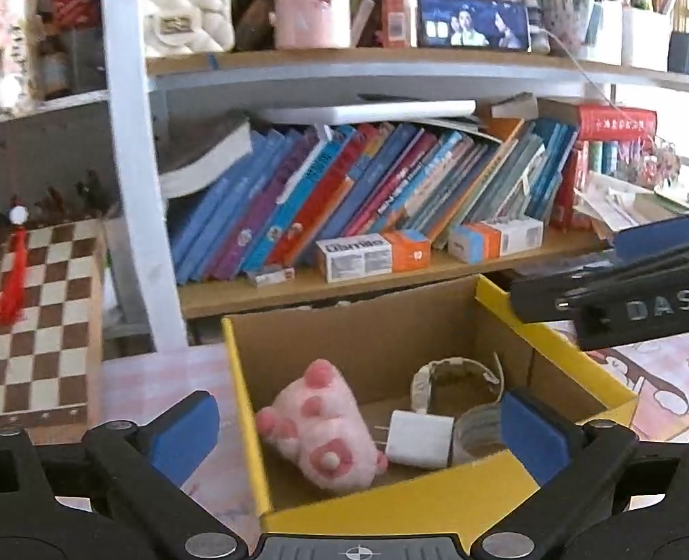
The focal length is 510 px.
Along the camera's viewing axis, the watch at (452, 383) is 47.0 centimeters out.
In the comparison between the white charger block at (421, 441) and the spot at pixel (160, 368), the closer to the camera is the white charger block at (421, 441).
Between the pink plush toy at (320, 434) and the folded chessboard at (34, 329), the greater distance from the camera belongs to the folded chessboard.
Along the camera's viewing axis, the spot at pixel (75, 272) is 50.3 centimeters out.
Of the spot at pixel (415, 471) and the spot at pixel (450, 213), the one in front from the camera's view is the spot at pixel (415, 471).
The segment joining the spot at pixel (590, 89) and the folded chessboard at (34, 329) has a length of 108.9 centimeters.
